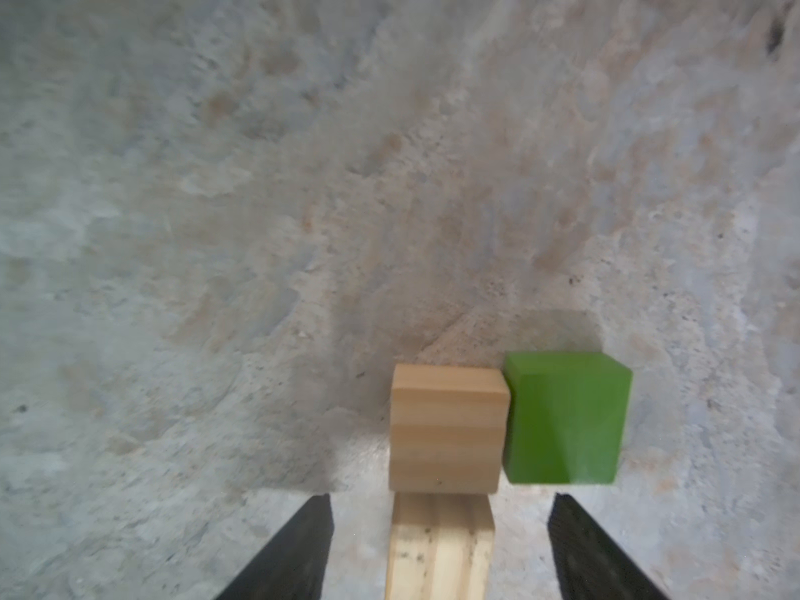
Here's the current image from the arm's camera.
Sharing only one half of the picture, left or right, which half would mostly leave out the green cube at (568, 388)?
Left
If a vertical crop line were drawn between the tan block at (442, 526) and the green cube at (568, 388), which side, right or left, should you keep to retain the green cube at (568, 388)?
Right
